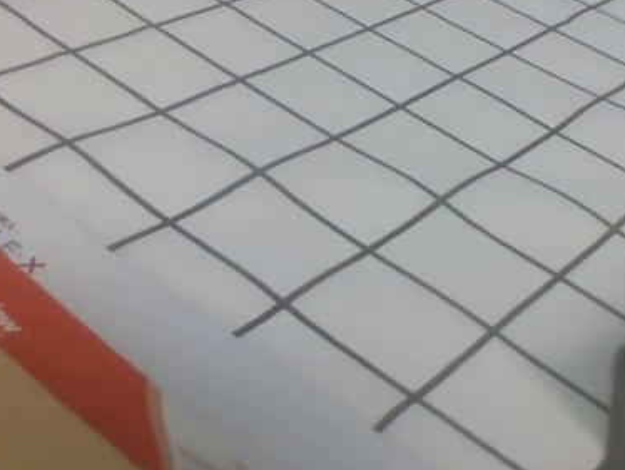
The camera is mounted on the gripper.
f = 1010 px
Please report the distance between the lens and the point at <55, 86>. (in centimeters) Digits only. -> 35.6
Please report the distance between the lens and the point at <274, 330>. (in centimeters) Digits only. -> 27.7
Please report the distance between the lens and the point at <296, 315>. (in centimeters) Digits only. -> 28.4
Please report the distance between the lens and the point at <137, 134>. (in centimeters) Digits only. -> 34.0
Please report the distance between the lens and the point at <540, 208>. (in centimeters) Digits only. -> 34.3
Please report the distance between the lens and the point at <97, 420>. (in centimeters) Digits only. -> 21.7
